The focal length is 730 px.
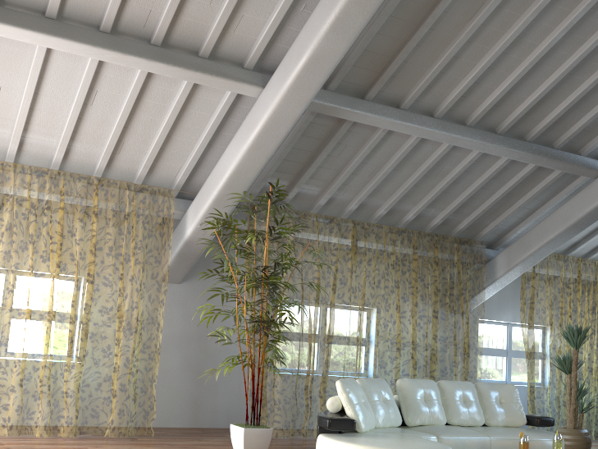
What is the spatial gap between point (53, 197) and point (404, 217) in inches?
287

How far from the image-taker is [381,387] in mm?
6370

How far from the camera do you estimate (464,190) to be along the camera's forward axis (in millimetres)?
8838

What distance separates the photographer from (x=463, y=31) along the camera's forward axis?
6584 mm

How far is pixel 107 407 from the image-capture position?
12582 mm

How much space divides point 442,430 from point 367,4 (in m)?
3.57

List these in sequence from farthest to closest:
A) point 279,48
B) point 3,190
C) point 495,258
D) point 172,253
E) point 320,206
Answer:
point 3,190
point 495,258
point 320,206
point 172,253
point 279,48

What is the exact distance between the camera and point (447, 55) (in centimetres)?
677

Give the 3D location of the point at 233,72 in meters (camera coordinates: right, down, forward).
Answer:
(-0.57, -1.32, 6.37)

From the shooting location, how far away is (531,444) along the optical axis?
6437mm

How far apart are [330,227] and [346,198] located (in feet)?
16.0

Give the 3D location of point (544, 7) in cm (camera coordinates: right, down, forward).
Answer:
(217, -191, 655)

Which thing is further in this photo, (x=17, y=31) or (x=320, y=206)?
(x=320, y=206)

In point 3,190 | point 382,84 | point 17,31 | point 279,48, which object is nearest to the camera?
point 17,31

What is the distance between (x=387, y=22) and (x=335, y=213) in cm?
292

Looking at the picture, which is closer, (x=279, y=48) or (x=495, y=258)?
(x=279, y=48)

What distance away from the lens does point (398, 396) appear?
21.5ft

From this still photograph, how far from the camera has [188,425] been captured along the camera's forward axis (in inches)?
329

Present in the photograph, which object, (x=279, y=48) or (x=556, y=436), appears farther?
(x=279, y=48)

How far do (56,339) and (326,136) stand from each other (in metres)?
7.50

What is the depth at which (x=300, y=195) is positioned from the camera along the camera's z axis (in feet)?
27.5

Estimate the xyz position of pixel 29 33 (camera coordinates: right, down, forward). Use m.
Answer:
(-2.05, -1.46, 5.54)

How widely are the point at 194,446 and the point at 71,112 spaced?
11.0 ft
